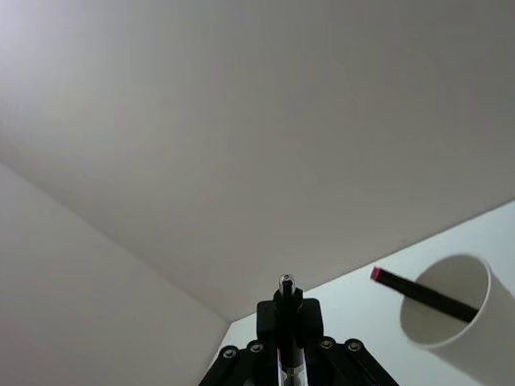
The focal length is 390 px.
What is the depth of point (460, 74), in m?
0.41
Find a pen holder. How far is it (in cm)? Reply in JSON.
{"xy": [502, 350], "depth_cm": 28.2}
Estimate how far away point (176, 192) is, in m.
0.72
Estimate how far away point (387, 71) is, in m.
0.43
